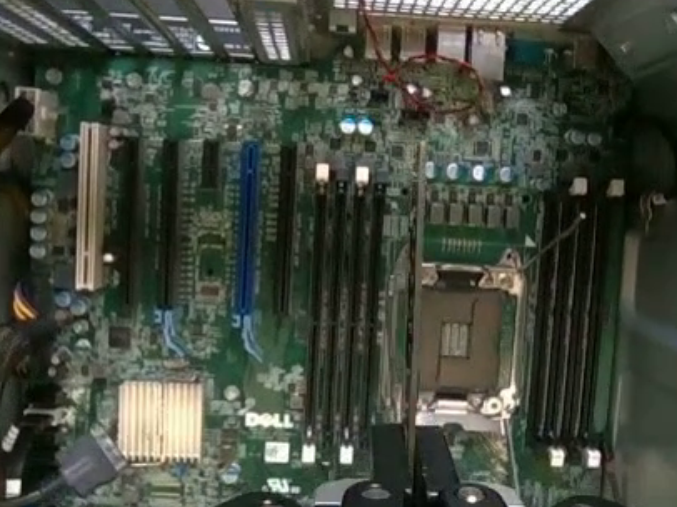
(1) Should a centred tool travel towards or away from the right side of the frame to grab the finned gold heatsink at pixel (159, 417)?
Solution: away from
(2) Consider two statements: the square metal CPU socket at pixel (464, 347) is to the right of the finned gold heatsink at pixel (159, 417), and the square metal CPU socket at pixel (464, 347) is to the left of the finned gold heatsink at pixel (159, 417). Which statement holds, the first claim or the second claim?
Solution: the first claim
